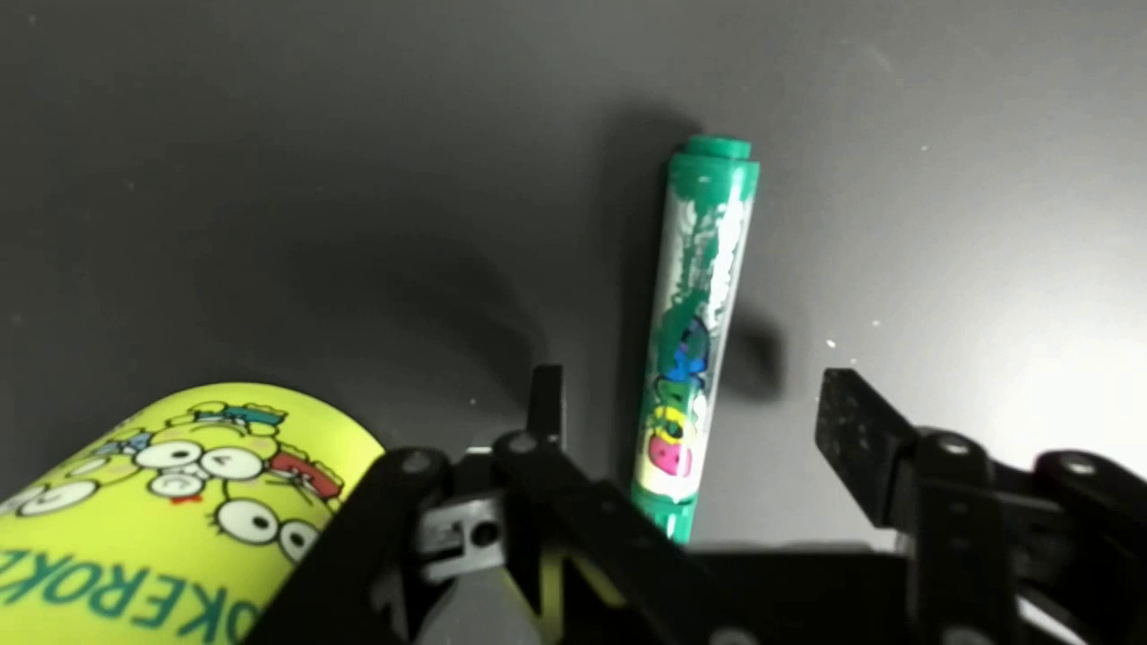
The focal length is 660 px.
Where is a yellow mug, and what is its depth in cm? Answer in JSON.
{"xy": [171, 528], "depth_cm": 10.7}
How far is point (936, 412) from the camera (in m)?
0.182
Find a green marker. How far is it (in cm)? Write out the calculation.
Position in the image: (696, 331)
Edges: (650, 332), (726, 344)
Span in the image = sqrt((726 - 650)^2 + (344 - 332)^2) = 77 px
Real span: about 1.8 cm
Distance from the camera = focal length * real span / span in the image = 660 * 1.8 / 77 = 15.4 cm
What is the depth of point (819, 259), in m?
0.167
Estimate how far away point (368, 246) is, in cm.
15.8
